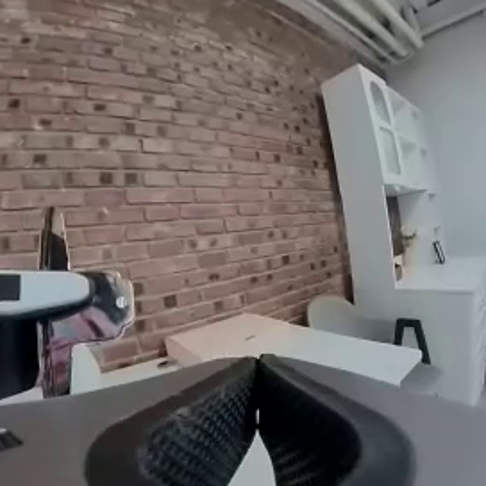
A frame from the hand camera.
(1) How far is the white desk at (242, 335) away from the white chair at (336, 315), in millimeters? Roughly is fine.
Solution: 594
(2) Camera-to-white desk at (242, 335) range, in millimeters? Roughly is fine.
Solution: 789
